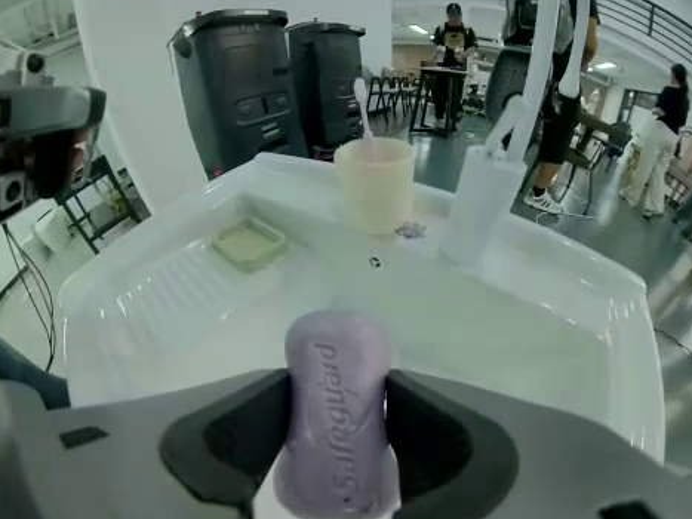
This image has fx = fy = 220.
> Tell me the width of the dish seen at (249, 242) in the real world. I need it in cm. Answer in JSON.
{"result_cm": 8.7}
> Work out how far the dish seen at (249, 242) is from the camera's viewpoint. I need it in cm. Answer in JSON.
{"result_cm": 34.0}
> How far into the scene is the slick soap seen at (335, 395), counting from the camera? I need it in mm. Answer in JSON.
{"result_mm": 81}
